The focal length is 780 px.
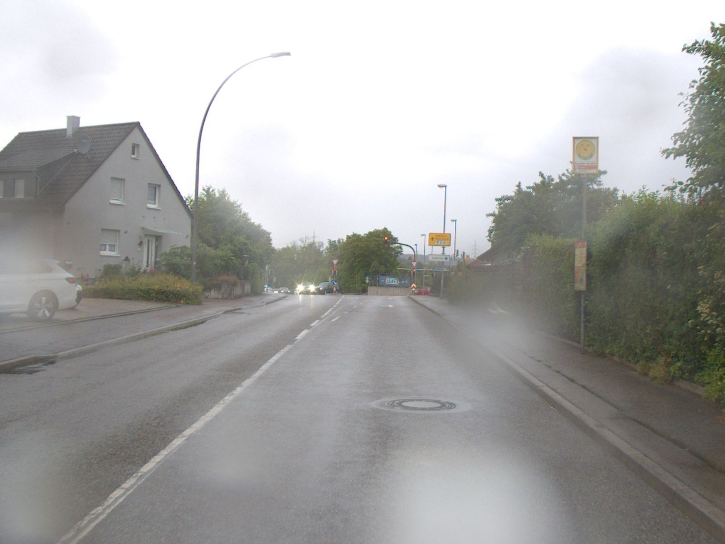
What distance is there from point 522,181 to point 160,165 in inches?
1001

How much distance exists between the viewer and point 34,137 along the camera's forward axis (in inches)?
1854

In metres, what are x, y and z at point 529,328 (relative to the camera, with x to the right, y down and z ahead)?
(4.39, 1.41, 20.41)

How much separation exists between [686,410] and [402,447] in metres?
3.17

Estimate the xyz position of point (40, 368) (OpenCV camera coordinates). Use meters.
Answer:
(-5.06, 1.44, 12.53)

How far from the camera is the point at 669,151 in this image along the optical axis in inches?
308

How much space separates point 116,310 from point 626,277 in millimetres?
17309

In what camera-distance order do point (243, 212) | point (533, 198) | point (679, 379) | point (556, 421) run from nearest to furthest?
point (556, 421), point (679, 379), point (533, 198), point (243, 212)

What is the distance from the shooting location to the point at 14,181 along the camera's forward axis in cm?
4171

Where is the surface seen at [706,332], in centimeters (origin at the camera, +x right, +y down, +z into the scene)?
(396, 66, 881)

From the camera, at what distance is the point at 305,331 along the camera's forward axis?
1971cm

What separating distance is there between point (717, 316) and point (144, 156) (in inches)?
1527

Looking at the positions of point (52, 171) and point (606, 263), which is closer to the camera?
point (606, 263)

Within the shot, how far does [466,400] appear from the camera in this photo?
928 centimetres

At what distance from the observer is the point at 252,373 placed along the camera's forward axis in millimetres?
11719

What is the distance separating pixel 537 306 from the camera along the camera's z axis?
18.4 m

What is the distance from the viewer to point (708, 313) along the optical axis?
8547 mm

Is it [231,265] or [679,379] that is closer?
[679,379]

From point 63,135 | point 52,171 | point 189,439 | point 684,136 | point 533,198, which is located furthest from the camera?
point 63,135

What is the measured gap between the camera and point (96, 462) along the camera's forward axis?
628cm

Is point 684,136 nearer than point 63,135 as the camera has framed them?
Yes

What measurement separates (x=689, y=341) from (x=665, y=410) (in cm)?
165

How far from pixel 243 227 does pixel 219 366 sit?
165ft
